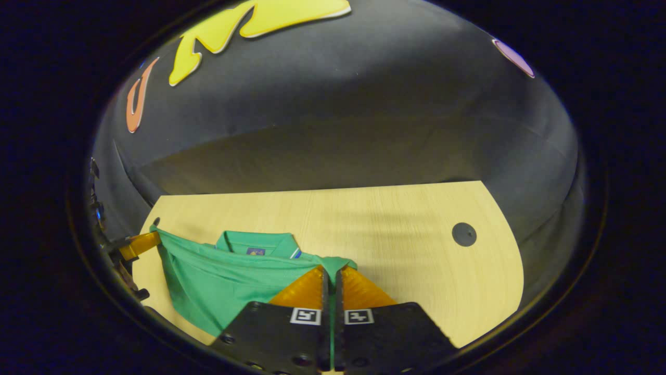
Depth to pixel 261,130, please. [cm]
21.8cm
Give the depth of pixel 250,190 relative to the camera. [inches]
14.2in
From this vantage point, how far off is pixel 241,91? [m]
0.161m
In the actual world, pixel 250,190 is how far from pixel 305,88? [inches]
11.4in
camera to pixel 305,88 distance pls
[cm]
16.5cm
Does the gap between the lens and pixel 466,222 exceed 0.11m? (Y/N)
Y
